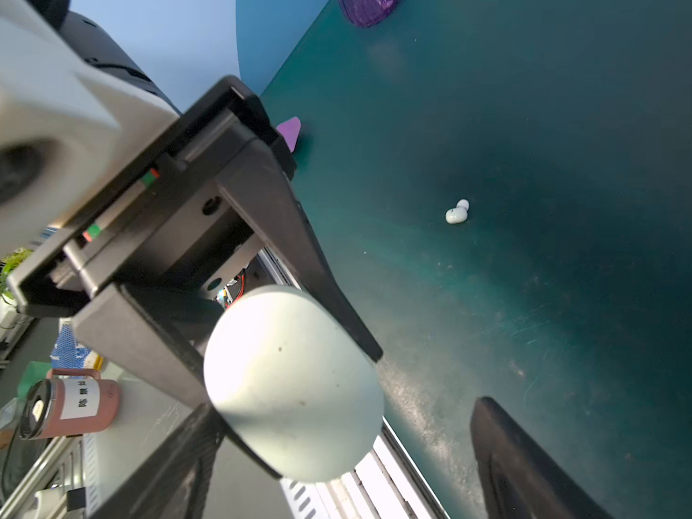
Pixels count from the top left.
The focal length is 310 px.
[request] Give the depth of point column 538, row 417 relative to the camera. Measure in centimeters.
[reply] 26.8 centimeters
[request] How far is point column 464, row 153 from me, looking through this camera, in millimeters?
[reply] 365 millimeters
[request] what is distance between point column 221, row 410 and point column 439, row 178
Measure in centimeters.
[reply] 34.4 centimeters
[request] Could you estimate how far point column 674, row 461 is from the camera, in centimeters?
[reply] 22.7 centimeters
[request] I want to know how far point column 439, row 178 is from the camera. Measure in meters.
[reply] 0.371 meters
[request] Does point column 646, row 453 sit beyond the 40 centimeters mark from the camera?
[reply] no
